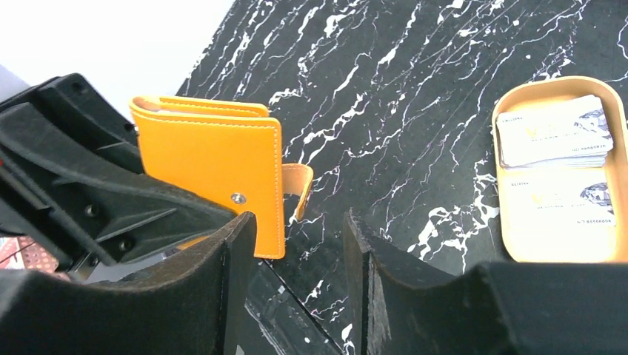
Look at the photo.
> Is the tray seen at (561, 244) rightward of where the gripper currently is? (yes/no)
yes
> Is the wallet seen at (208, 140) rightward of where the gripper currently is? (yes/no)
no
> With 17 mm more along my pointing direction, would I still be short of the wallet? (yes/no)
yes
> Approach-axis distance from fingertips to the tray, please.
around 66 mm
